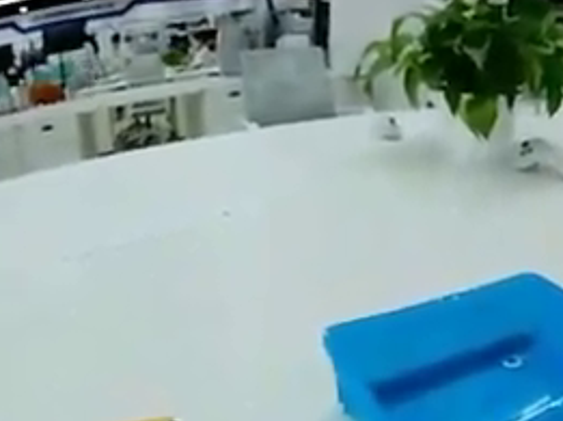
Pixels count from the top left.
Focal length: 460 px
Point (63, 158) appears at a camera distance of 8ft.
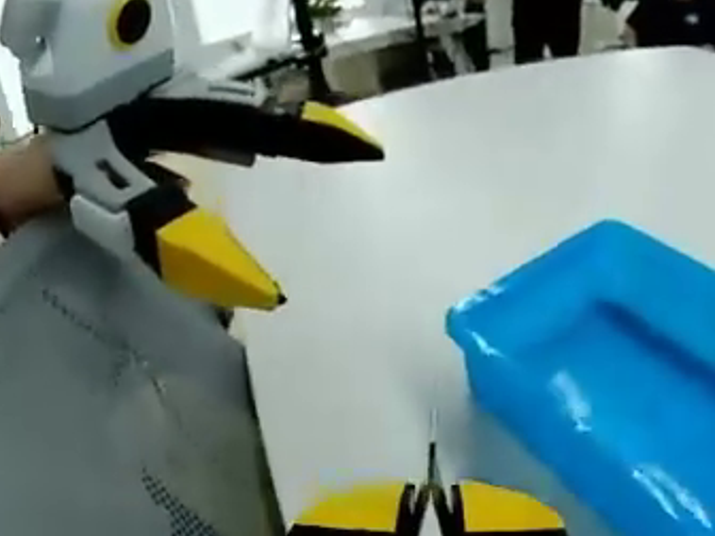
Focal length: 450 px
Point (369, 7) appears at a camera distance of 12ft.
